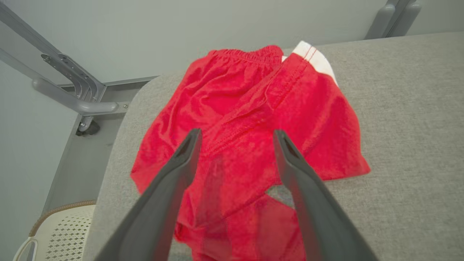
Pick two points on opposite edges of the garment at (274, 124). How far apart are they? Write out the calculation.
True span ≈ 18.1 cm
Endpoints: (187, 243), (324, 57)
Apparent span = √((324 − 187)² + (243 − 57)²) = 231 px
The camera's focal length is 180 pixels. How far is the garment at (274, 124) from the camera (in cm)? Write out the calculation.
Depth = focal length × true span / apparent span = 180 × 18.1 / 231 = 14.1 cm
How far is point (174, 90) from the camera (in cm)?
23.8
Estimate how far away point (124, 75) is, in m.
0.659
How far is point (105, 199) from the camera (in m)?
0.187
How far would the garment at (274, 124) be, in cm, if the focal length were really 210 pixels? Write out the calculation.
Depth = focal length × true span / apparent span = 210 × 18.1 / 231 = 16.5 cm
